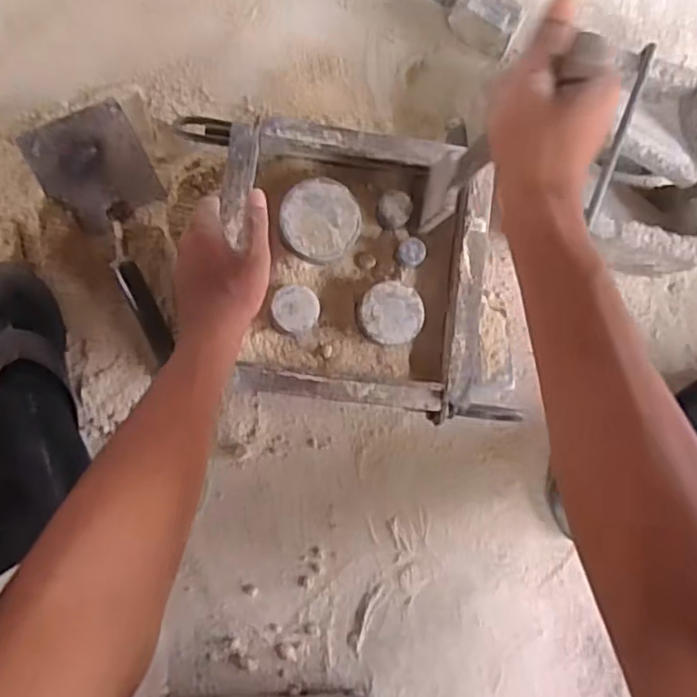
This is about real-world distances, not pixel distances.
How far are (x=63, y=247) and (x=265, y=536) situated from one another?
36.3 cm

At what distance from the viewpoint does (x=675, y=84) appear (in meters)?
0.654

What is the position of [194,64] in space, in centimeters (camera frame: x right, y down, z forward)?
(-17.3, -32.0, 68.5)

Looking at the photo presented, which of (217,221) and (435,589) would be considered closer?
(217,221)

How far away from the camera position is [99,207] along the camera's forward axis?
0.631m

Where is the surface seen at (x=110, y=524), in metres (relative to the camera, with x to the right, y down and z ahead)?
(-0.118, 0.086, 0.314)

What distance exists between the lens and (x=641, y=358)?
34.3 centimetres

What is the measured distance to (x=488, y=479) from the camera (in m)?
0.705

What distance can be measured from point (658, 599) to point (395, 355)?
323 mm

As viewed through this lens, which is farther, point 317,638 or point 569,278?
point 317,638

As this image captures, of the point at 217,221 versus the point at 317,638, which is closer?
the point at 217,221

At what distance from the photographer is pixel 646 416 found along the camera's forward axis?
1.067ft

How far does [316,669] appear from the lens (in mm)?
664

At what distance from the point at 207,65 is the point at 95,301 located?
0.957 feet

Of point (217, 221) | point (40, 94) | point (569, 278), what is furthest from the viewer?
point (40, 94)

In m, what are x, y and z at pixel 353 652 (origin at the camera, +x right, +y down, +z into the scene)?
(0.005, 0.315, 0.670)

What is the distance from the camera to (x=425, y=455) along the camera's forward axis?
69.3 cm

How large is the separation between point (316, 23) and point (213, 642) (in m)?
0.684

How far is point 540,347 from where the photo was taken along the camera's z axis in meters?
0.369

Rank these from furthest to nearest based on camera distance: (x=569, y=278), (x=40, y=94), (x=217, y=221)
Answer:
(x=40, y=94)
(x=217, y=221)
(x=569, y=278)

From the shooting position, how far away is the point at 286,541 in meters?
0.670

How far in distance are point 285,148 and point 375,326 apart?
7.30 inches

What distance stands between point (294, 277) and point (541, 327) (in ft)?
0.904
